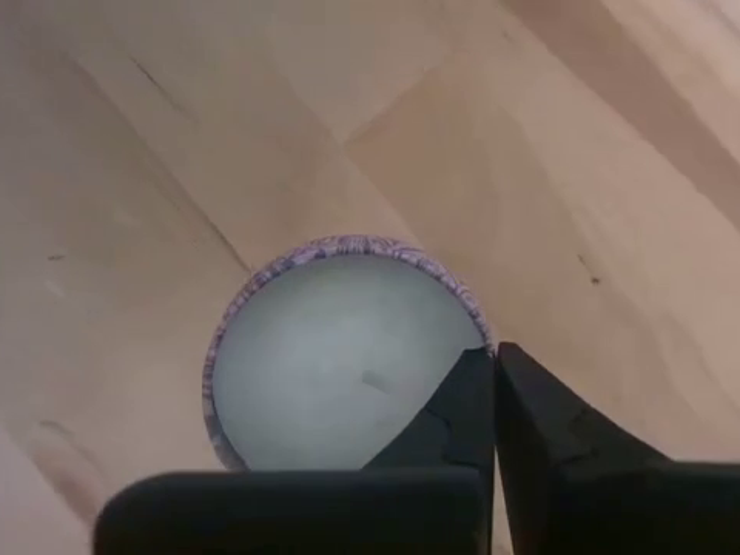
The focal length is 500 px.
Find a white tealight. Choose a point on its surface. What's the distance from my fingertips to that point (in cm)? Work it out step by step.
Where the fingertips would meet: pixel (493, 366), depth ~ 10.9 cm
White tealight: pixel (347, 338), depth ~ 11.5 cm
Ahead = object depth - fingertip depth = 11.5 - 10.9 = 0.6 cm
Right of the fingertips ~ -3.3 cm
Down from the fingertips ~ -0.5 cm
Straight-line distance = sqrt(ahead**2 + right**2 + down**2) = sqrt(0.6**2 + (-3.3)**2 + (-0.5)**2) = 3.4 cm
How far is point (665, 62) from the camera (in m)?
0.16
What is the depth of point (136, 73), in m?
0.16
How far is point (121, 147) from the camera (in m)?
0.16
